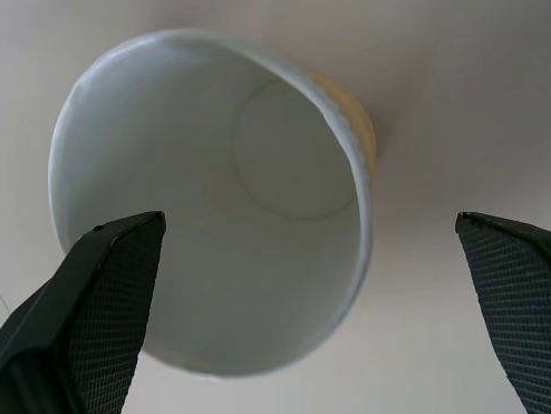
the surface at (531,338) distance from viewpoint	7.7 centimetres
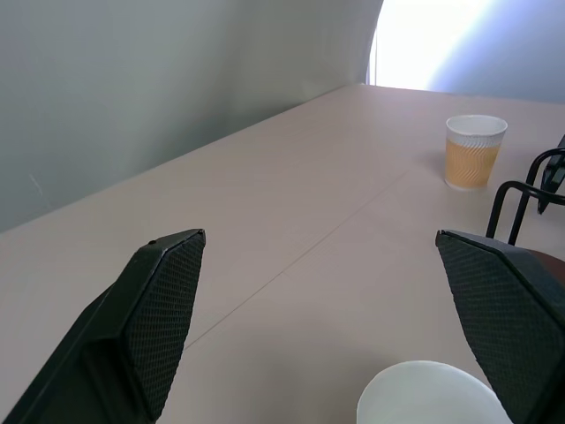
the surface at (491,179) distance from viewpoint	45.8 centimetres
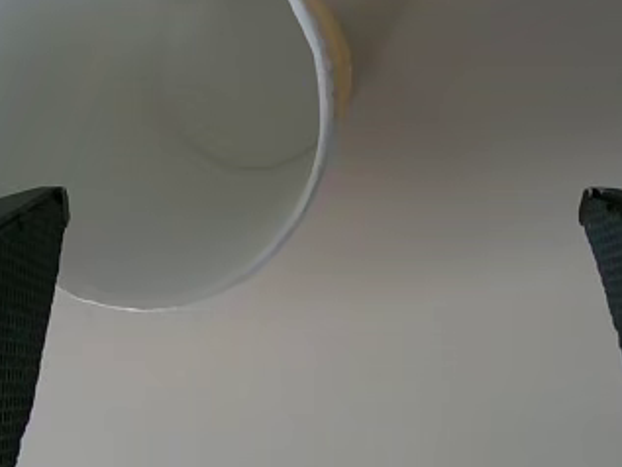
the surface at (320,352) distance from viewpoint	22.7 centimetres
